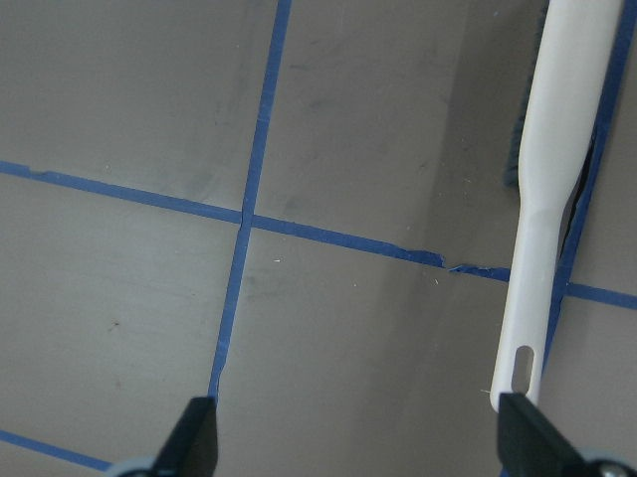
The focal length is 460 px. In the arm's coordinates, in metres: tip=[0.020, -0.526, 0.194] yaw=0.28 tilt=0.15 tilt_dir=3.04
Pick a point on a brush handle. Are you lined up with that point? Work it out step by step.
Brush handle: pixel (578, 35)
Where the gripper would land: (373, 304)
Error right in the image ≈ 0.124 m
Error up in the image ≈ 0.170 m
Image right, in the arm's axes = (cos(yaw), sin(yaw)) = (cos(0.28), sin(0.28)) = (0.961, 0.276)
Image up, in the arm's axes = (-sin(yaw), cos(yaw)) = (-0.276, 0.961)
Move = error right × image right + error up × image up = 0.124 × (0.961, 0.276) + 0.170 × (-0.276, 0.961) = (0.072, 0.198) m
Goal = tip + move = (0.020, -0.526) + (0.072, 0.198) = (0.092, -0.328) m
Distance to move = √(0.072² + 0.198²) = 0.211 m
Lined up (within 0.02 m)? 0.211 ≥ 0.02, so no
